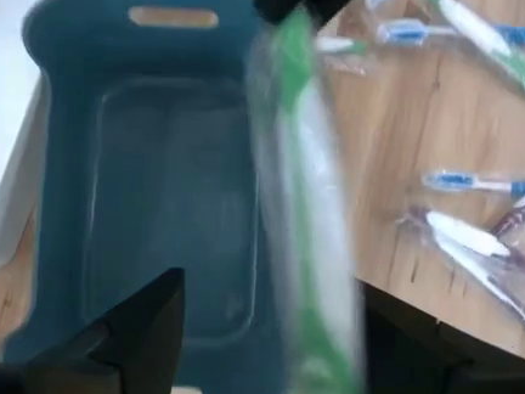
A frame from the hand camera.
Check whether the end effector's approach axis comes within 3 centimetres of the teal bin near <148, 210>. Yes or no?
No.
Camera distance of the teal bin near <148, 210> in cm? Round it. Say it as you would aloud.
Twenty-six centimetres.
